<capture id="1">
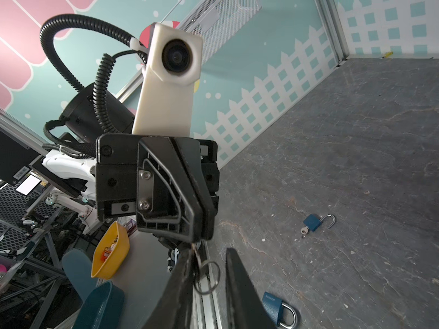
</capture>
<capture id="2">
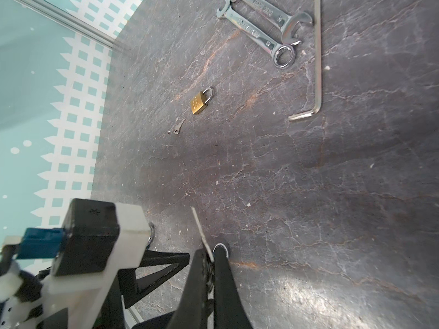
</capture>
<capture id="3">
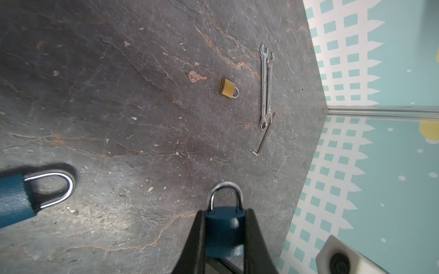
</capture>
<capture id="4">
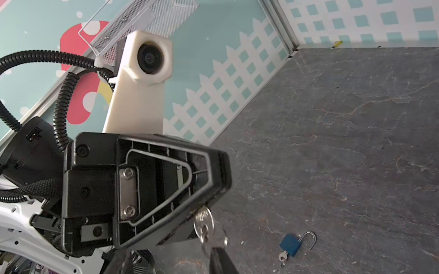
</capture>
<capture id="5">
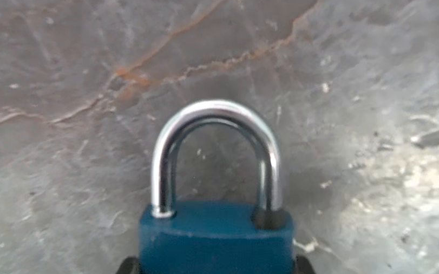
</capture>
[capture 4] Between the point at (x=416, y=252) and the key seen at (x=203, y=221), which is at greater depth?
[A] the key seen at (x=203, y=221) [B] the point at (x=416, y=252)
[B]
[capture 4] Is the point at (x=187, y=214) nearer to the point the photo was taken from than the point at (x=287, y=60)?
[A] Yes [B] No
[A]
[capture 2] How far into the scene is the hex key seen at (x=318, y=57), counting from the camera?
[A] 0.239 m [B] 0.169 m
[B]
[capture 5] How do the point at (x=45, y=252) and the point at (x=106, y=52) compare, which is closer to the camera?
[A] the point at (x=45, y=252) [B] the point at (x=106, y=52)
[B]
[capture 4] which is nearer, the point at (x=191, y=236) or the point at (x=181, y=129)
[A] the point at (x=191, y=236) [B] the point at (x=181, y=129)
[A]
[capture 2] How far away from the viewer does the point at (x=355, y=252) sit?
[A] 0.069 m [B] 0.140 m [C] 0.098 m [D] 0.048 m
[B]
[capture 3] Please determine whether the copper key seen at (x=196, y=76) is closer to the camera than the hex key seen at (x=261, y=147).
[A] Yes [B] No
[A]
